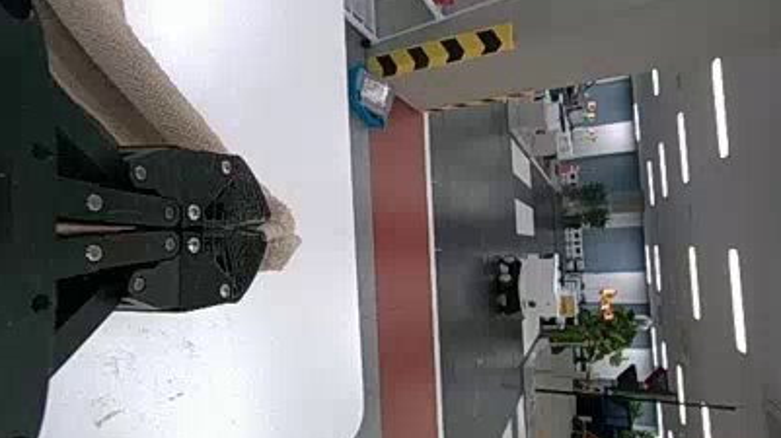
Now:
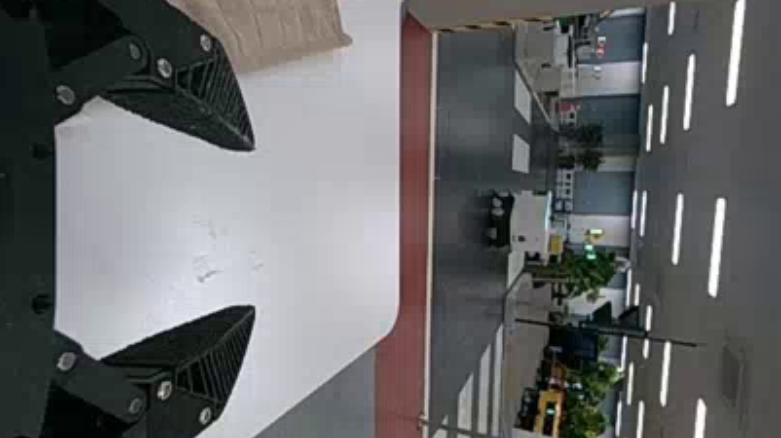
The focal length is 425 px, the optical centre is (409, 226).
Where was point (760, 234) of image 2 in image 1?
[779, 284]
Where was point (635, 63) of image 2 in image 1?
[628, 123]
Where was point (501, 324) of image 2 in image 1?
[521, 396]
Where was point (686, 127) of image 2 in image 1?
[686, 181]
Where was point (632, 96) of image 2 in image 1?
[629, 154]
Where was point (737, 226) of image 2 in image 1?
[753, 277]
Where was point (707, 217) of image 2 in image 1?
[723, 269]
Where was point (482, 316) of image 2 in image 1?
[498, 389]
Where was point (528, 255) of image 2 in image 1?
[543, 320]
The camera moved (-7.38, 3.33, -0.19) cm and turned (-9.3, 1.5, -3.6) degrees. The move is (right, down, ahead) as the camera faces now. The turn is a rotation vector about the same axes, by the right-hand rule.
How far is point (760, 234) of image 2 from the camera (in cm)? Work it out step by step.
Same point in image 1: (779, 284)
Lens distortion: small
Corrected for the turn = (779, 284) rotated by (9.3, -1.5, 3.6) degrees = (753, 236)
Shift in x = 753 - 760 = -7 px, too small to triangulate
Depth: about 413.8 cm
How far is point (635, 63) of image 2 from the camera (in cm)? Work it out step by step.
Same point in image 1: (628, 123)
Lens distortion: small
Corrected for the turn = (628, 123) rotated by (9.3, -1.5, 3.6) degrees = (633, 63)
Shift in x = 633 - 635 = -2 px, too small to triangulate
Depth: about 1264.5 cm
